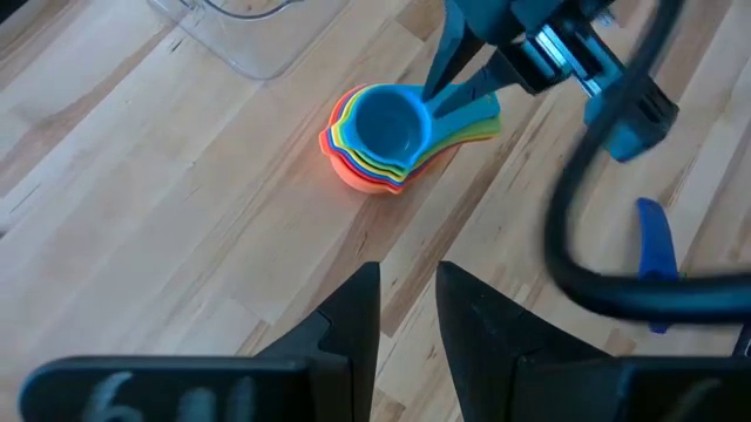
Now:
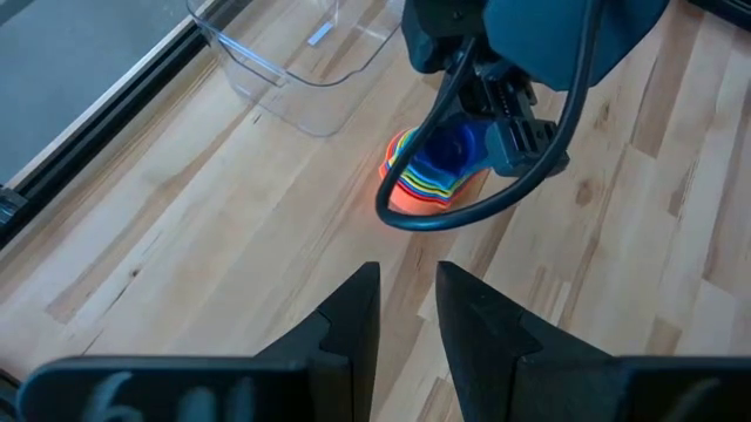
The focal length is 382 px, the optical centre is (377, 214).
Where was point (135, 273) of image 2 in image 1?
[1, 236]
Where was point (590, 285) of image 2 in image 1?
[552, 289]
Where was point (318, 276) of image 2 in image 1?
[238, 256]
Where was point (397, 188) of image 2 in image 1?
[340, 164]
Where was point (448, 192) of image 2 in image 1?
[401, 176]
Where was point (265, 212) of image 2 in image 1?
[178, 172]
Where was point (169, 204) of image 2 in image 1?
[50, 149]
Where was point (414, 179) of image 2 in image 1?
[362, 156]
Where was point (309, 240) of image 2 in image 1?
[230, 212]
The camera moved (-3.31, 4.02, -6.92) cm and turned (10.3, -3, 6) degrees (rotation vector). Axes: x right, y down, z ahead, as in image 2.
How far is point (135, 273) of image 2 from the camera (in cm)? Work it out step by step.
Same point in image 1: (1, 236)
Lens distortion: small
With the camera's turn undone = (1, 236) rotated by (-10.3, 3, -6) degrees = (34, 342)
Parallax in x = 34 − 135 = -101 px
Pixels from centre = 34 − 377 = -343 px
Depth = (focal length × move right − pixels from centre × move ahead) / parallax = (382 × (-3.31) − (-343) × (-6.92)) / (-101) = (-1264.42 − 2373.56) / (-101) = -3637.98 / (-101) = 36.0 cm
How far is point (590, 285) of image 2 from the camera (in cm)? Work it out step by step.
Same point in image 1: (552, 289)
Lens distortion: small
With the camera's turn undone = (552, 289) rotated by (-10.3, 3, -6) degrees = (598, 345)
Parallax in y = 345 − 285 = 60 px
Pixels from centre = 345 − 214 = 131 px
Depth = (focal length × move down − pixels from centre × move ahead) / parallax = (382 × 4.02 − 131 × (-6.92)) / 60 = (1535.64 − (-906.52)) / 60 = 2442.16 / 60 = 40.7 cm
